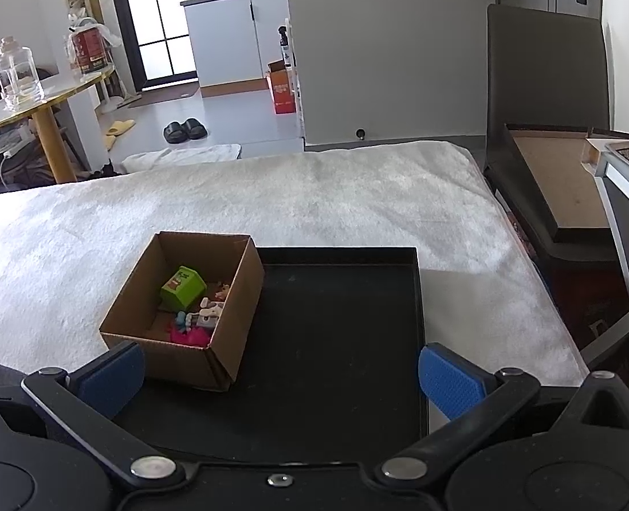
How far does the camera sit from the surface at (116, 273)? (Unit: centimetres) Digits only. 70.5
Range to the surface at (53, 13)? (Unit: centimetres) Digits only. 152.2
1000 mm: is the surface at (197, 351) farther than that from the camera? no
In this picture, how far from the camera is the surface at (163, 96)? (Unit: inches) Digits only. 123.0
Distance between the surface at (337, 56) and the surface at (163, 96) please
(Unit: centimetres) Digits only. 198.3
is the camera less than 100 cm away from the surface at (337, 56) no
